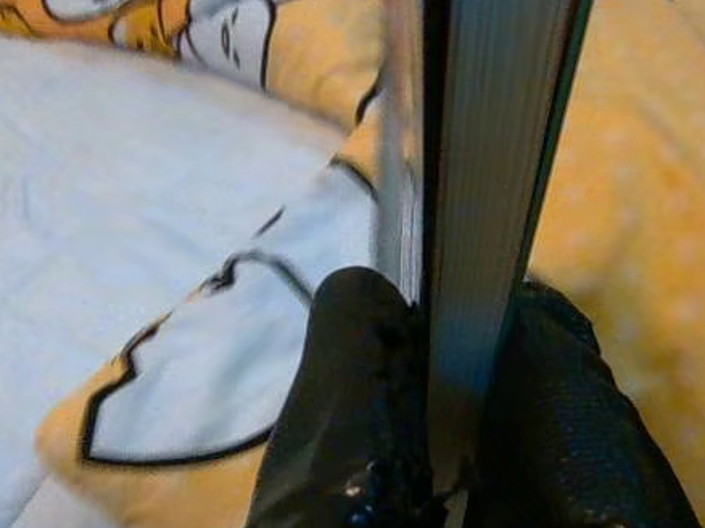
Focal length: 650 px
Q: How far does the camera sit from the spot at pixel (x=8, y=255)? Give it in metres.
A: 0.424
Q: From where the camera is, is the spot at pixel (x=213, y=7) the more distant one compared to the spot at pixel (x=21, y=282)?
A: Yep.
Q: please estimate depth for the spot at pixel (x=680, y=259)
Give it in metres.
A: 0.294
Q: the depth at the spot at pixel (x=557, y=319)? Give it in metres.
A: 0.076
